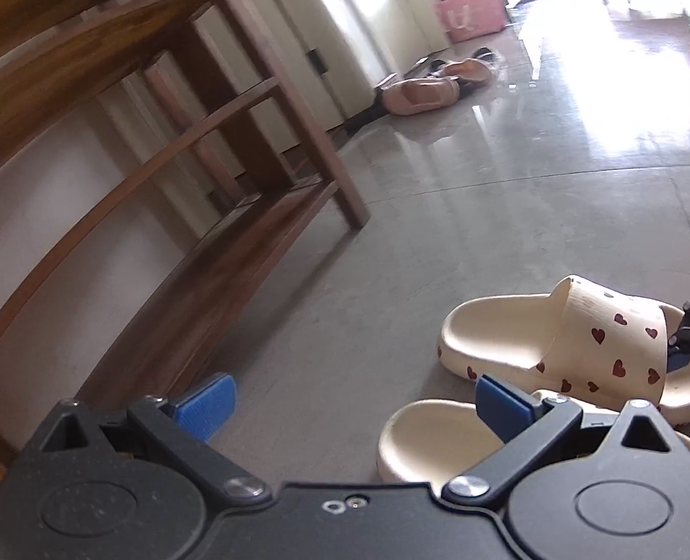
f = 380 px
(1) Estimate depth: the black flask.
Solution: I don't see any black flask in this image.
(2) Estimate, in the real 3D scene, the distance from the point at (585, 186) to the wooden shoe rack at pixel (146, 170).
Solution: 0.52 meters
(3) Is a pink bag in the frame? True or false?
Solution: true
